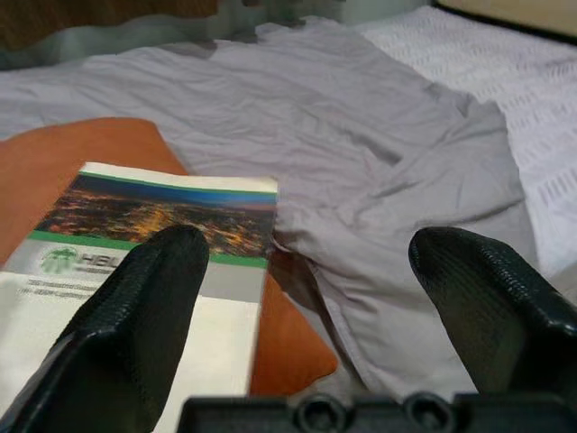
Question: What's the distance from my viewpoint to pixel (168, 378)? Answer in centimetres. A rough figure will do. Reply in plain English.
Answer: In camera coordinates, pixel (168, 378) has a depth of 8 centimetres.

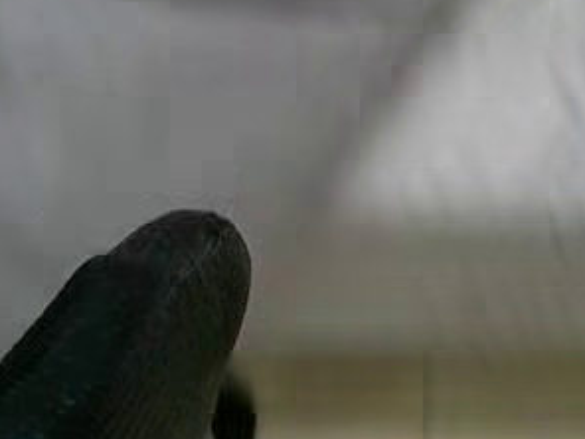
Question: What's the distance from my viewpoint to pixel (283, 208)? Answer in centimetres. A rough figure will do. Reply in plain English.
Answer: In camera coordinates, pixel (283, 208) has a depth of 31 centimetres.

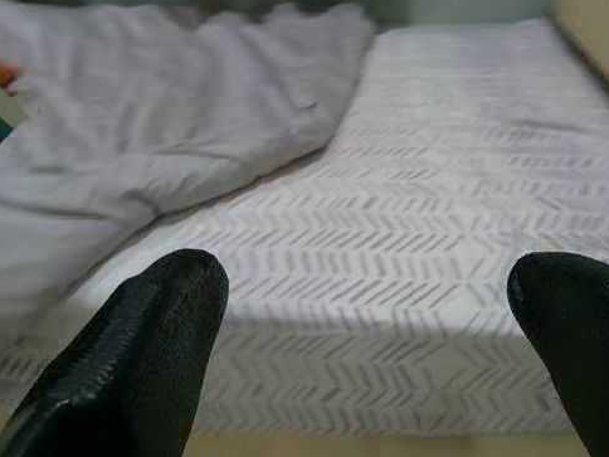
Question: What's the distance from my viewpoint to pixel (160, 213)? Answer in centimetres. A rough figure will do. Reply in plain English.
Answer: In camera coordinates, pixel (160, 213) has a depth of 60 centimetres.

